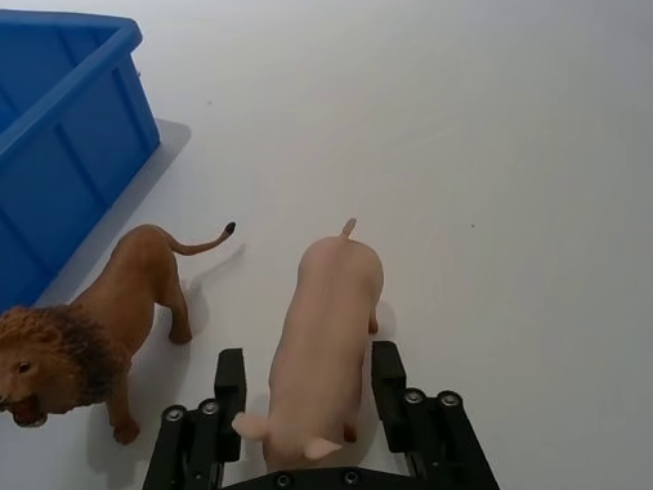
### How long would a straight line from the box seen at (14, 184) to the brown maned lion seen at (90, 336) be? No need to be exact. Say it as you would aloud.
Nine centimetres.

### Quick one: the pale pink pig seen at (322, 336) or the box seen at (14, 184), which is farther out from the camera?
The box.

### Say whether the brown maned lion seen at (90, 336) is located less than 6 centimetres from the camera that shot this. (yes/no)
No.

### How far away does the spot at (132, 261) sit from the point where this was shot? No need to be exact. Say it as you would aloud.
Eighteen centimetres.

